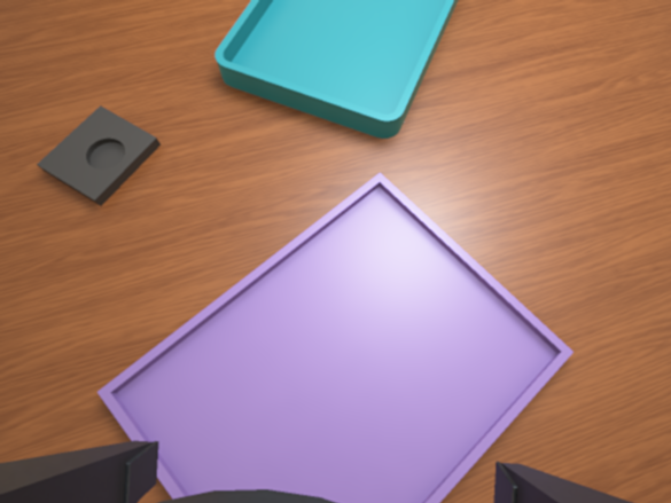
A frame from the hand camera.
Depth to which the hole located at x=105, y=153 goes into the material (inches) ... 0.2in
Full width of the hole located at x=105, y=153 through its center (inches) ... 1.2in
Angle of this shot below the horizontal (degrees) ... 66°
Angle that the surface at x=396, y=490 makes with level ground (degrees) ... 0°
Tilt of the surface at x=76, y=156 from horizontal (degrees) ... 0°
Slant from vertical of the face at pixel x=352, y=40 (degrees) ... 90°
